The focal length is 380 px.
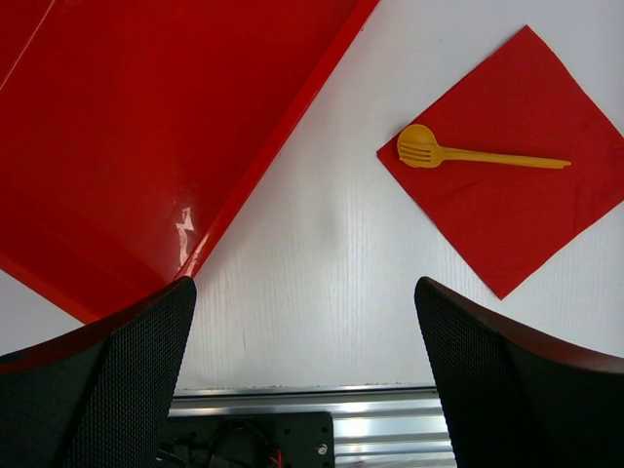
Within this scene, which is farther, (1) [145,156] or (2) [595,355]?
(1) [145,156]

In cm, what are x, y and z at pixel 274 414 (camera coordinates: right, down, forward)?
(-4.2, 19.4, 41.4)

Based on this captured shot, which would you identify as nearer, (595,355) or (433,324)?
(595,355)

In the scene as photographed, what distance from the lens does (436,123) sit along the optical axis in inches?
15.14

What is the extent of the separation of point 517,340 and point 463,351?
0.021 m

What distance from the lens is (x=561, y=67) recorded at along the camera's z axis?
0.379 m

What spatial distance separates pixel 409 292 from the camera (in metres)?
0.403

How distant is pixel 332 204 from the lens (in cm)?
39.4

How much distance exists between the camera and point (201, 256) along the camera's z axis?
350 mm

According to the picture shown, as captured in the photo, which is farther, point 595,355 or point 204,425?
point 204,425

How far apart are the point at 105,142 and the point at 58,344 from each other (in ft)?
1.182

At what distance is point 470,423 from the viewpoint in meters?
0.098

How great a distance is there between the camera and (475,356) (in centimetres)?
9.5

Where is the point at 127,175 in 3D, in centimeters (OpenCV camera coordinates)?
(-18.9, -6.1, 38.7)

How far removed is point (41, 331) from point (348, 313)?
1.077 feet

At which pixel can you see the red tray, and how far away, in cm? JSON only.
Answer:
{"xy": [146, 127], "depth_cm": 38.2}

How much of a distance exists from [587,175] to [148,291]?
47.0cm

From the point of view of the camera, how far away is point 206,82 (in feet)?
1.241
